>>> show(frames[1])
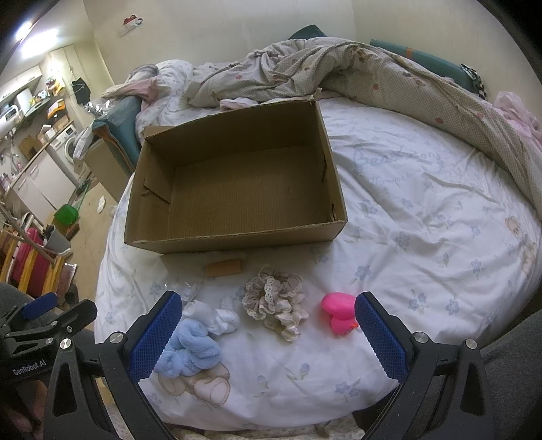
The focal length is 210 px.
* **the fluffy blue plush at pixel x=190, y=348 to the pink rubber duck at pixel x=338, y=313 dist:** 16.3 cm
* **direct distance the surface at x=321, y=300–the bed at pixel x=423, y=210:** 23.2 cm
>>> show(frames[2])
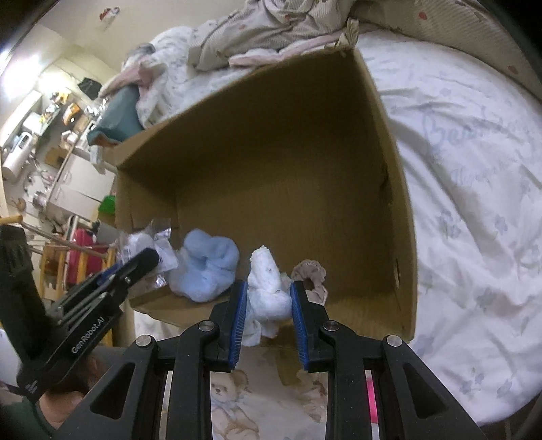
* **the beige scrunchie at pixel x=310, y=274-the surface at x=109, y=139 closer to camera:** The beige scrunchie at pixel x=310, y=274
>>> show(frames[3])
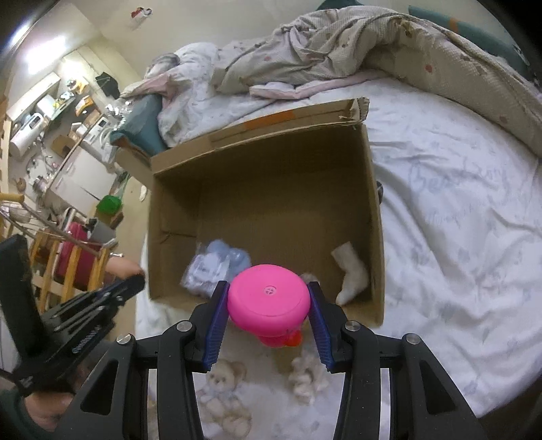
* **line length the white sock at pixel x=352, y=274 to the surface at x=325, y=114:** 27.2 cm
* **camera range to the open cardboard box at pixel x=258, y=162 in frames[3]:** 25.6 cm
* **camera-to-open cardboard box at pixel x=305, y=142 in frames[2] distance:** 20.6 cm
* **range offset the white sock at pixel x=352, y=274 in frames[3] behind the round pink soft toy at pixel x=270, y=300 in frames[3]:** 12.3 cm
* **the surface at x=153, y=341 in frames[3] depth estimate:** 6.9 cm
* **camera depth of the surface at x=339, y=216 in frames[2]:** 19.6 cm
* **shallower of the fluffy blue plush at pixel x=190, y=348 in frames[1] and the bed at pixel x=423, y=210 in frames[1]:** The fluffy blue plush
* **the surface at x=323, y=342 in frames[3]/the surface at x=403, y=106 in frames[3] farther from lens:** The surface at x=403, y=106 in frames[3]
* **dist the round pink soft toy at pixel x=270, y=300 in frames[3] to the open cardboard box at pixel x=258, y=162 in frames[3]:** 19.8 cm
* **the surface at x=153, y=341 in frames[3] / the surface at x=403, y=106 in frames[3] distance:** 56.0 cm
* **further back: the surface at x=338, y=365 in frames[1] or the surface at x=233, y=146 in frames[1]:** The surface at x=233, y=146 in frames[1]
